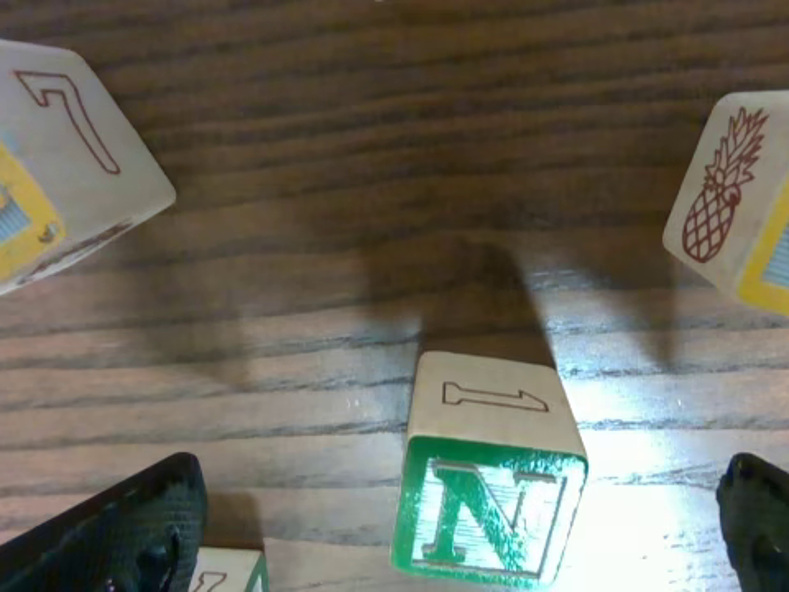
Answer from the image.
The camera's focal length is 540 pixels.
up or down, gripper frame, gripper line to the J-marked block located at (46,180), how far
Moving 5.5 cm up aligns it.
How far do I shift left or right to line up with the J-marked block located at (46,180)?
Just about 5.5 cm left.
